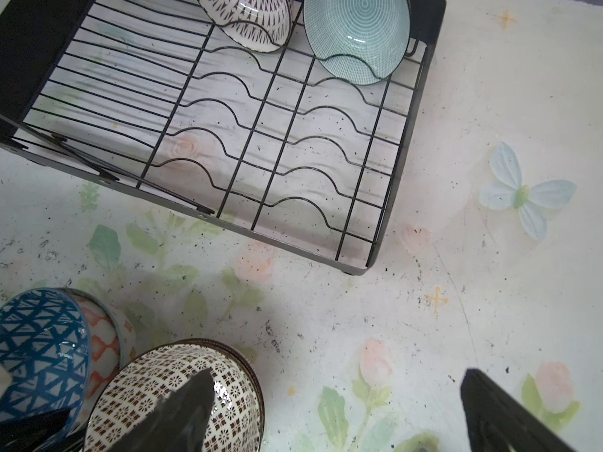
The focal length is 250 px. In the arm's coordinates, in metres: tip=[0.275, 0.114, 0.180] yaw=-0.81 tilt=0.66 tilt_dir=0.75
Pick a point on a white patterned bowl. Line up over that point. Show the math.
White patterned bowl: pixel (161, 369)
Spot straight below the gripper: (335, 326)
Gap right in the image ≈ -0.121 m
Gap up in the image ≈ -0.017 m
Image right, in the arm's axes = (cos(yaw), sin(yaw)) = (cos(-0.81), sin(-0.81)) = (0.689, -0.724)
Image up, in the arm's axes = (-sin(yaw), cos(yaw)) = (0.724, 0.689)
Move = gap right · image right + gap up · image up = -0.121 · (0.689, -0.724) + (-0.017) · (0.724, 0.689) = (-0.096, 0.076) m
Target = tip + move = (0.275, 0.114) + (-0.096, 0.076) = (0.179, 0.190) m
Length of the move = √((-0.096)² + 0.076²) = 0.122 m
Lined up before moving (within 0.02 m)? 0.122 ≥ 0.02, so no
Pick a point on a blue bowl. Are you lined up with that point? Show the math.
Blue bowl: pixel (362, 29)
Spot straight below the gripper: (335, 326)
Gap right in the image ≈ 0.030 m
Gap up in the image ≈ 0.294 m
Image right, in the arm's axes = (cos(yaw), sin(yaw)) = (cos(-0.81), sin(-0.81)) = (0.689, -0.724)
Image up, in the arm's axes = (-sin(yaw), cos(yaw)) = (0.724, 0.689)
Move = gap right · image right + gap up · image up = 0.030 · (0.689, -0.724) + 0.294 · (0.724, 0.689) = (0.234, 0.181) m
Target = tip + move = (0.275, 0.114) + (0.234, 0.181) = (0.509, 0.295) m
Length of the move = √(0.234² + 0.181²) = 0.296 m
Lined up (within 0.02 m)? 0.296 ≥ 0.02, so no
